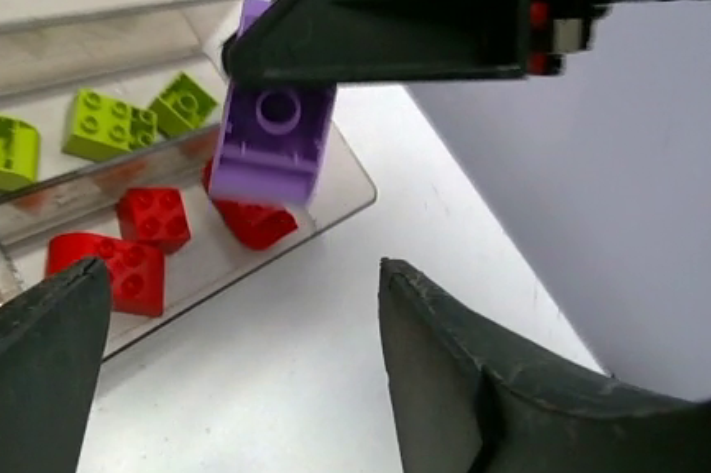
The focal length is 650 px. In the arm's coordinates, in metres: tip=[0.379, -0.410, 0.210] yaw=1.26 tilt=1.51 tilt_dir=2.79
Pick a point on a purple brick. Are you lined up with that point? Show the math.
Purple brick: pixel (275, 128)
Going straight down, the gripper lands at: (13, 446)
Error right in the picture ≈ 0.013 m
Error up in the picture ≈ 0.055 m
Picture right, in the arm's axes = (cos(yaw), sin(yaw)) = (cos(1.26), sin(1.26)) = (0.306, 0.952)
Picture up, in the arm's axes = (-sin(yaw), cos(yaw)) = (-0.952, 0.306)
Move = error right × picture right + error up × picture up = 0.013 × (0.306, 0.952) + 0.055 × (-0.952, 0.306) = (-0.048, 0.029) m
Target = tip + move = (0.379, -0.410) + (-0.048, 0.029) = (0.331, -0.381) m
Length of the move = √((-0.048)² + 0.029²) = 0.056 m
Lined up (within 0.02 m)? 0.056 ≥ 0.02, so no
